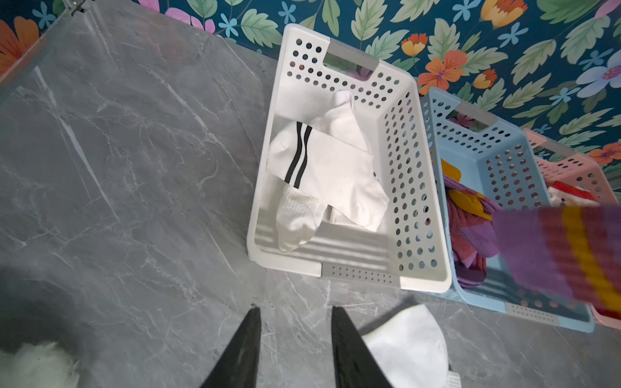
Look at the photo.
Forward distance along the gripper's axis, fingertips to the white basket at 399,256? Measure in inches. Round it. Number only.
6
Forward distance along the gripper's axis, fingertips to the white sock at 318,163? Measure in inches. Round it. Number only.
8
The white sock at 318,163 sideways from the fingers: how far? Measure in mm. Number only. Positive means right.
+22
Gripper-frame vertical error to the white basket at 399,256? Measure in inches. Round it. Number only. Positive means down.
+4
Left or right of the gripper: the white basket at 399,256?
right
